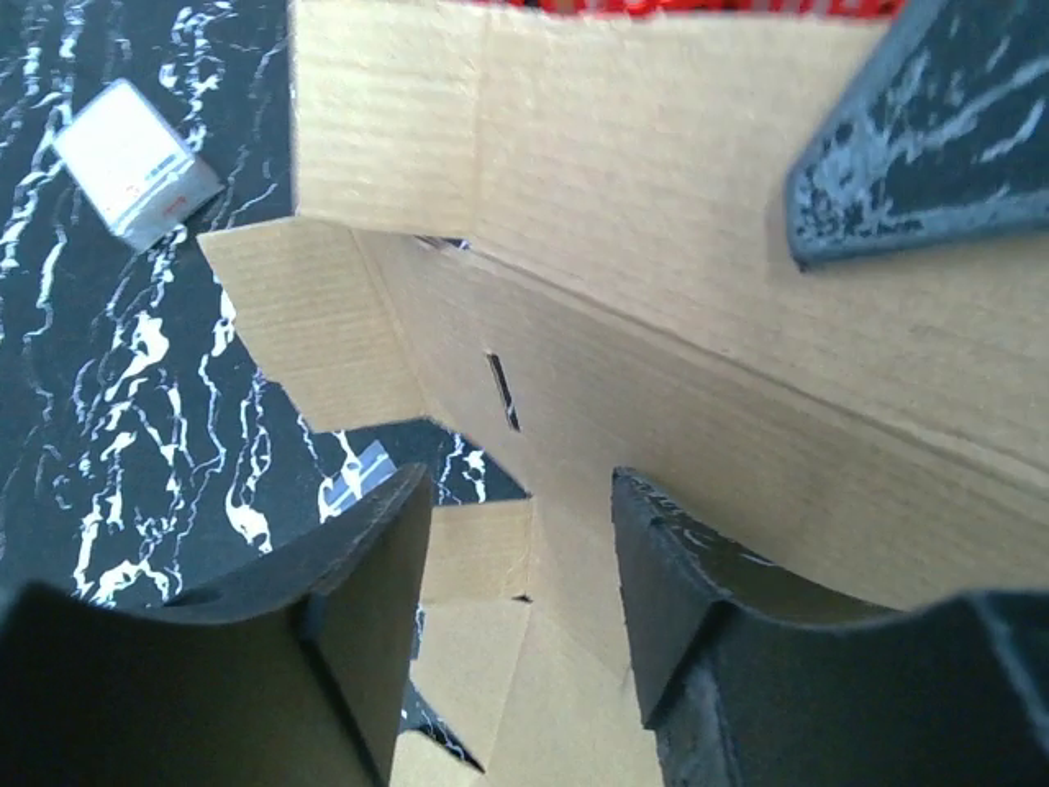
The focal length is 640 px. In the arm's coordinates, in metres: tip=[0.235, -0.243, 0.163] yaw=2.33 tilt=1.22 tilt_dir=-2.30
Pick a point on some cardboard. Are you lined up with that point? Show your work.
Cardboard: pixel (849, 422)
Going straight down, the gripper lands at: (547, 510)
Offset right in the picture ≈ 0.059 m
Offset up in the picture ≈ -0.005 m (measured in the arm's xy plane; from this camera angle, the point appears above the landing spot)
Picture right, in the arm's axes = (cos(yaw), sin(yaw)) = (cos(2.33), sin(2.33)) = (-0.688, 0.725)
Picture up, in the arm's axes = (-sin(yaw), cos(yaw)) = (-0.725, -0.688)
Move = offset right × picture right + offset up × picture up = 0.059 × (-0.688, 0.725) + (-0.005) × (-0.725, -0.688) = (-0.037, 0.046) m
Goal = tip + move = (0.235, -0.243) + (-0.037, 0.046) = (0.198, -0.197) m
Distance to move = √((-0.037)² + 0.046²) = 0.059 m
Lined up (within 0.02 m)? 0.059 ≥ 0.02, so no
